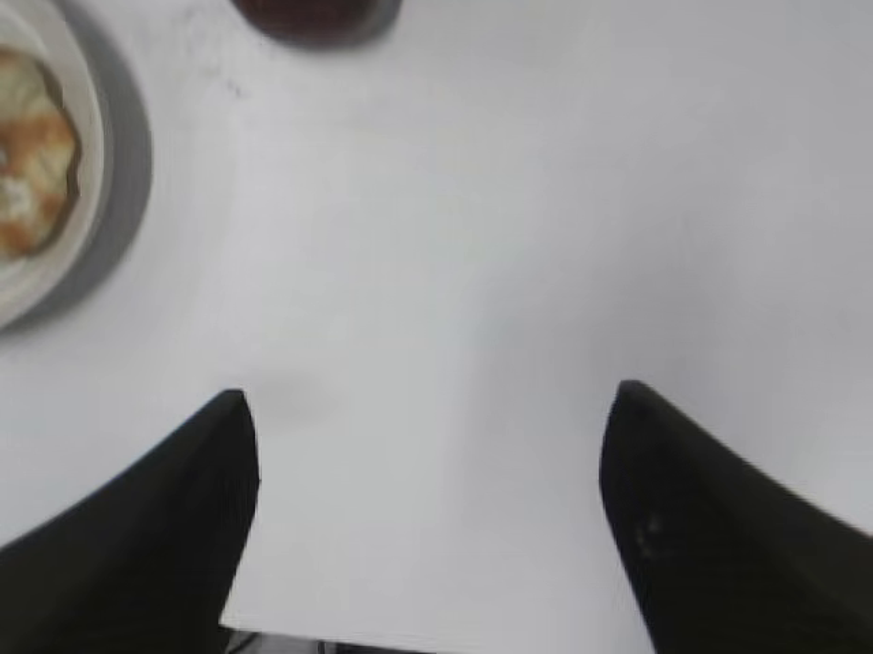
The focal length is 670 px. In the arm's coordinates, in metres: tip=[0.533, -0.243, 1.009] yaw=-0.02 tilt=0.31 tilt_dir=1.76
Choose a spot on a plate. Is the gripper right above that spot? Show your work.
Plate: at (86, 179)
Where the gripper would land: (453, 296)
Error right in the picture ≈ -0.173 m
Error up in the picture ≈ 0.059 m
Picture right, in the arm's axes = (cos(yaw), sin(yaw)) = (cos(-0.02), sin(-0.02)) = (1.000, -0.020)
Picture up, in the arm's axes = (-sin(yaw), cos(yaw)) = (0.020, 1.000)
Move = error right × picture right + error up × picture up = -0.173 × (1.000, -0.020) + 0.059 × (0.020, 1.000) = (-0.172, 0.062) m
Goal = tip + move = (0.533, -0.243) + (-0.172, 0.062) = (0.361, -0.181) m
Length of the move = √((-0.172)² + 0.062²) = 0.183 m
Lined up (within 0.02 m)? 0.183 ≥ 0.02, so no
